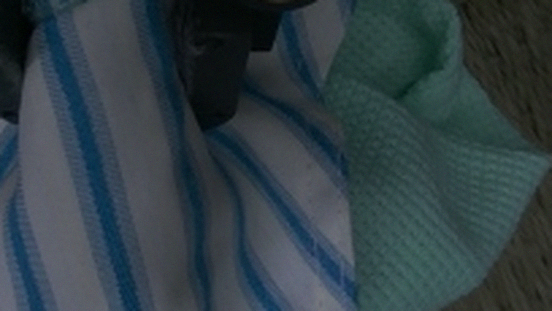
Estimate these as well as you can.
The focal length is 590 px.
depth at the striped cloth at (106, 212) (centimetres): 8.1
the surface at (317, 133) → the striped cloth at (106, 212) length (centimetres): 3.9
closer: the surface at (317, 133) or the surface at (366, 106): surface at (317, 133)
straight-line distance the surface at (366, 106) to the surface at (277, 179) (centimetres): 3.2
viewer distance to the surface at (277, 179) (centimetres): 10.0
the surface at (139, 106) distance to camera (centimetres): 8.3
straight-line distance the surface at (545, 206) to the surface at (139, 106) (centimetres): 19.1
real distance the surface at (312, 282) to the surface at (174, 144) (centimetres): 3.3
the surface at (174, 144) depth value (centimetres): 8.6
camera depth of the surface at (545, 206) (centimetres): 23.3
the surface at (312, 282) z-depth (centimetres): 9.9
